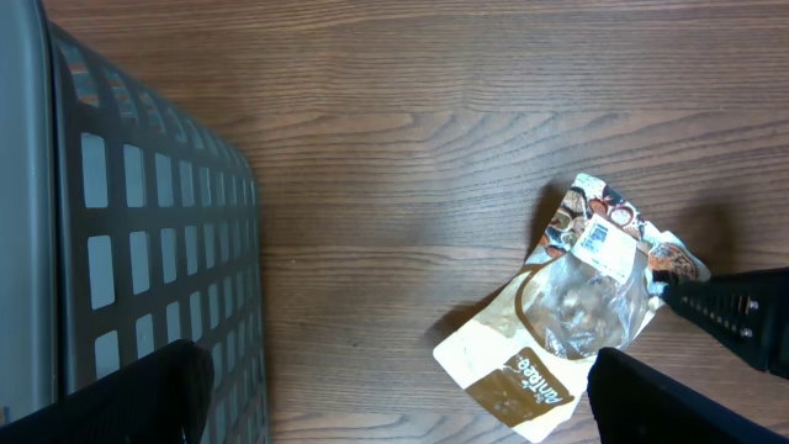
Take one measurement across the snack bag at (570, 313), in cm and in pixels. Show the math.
Real span: about 20.8 cm
Edges: (490, 411), (647, 221)
Span in the image = sqrt((647 - 490)^2 + (411 - 221)^2) = 246 px
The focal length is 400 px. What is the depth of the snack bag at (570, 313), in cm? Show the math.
Distance from the camera = focal length * real span / span in the image = 400 * 20.8 / 246 = 33.8 cm
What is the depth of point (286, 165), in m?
0.377
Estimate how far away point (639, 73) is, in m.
0.359
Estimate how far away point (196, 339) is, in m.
0.211
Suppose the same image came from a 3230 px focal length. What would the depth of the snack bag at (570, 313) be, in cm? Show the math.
Distance from the camera = focal length * real span / span in the image = 3230 * 20.8 / 246 = 273.1 cm
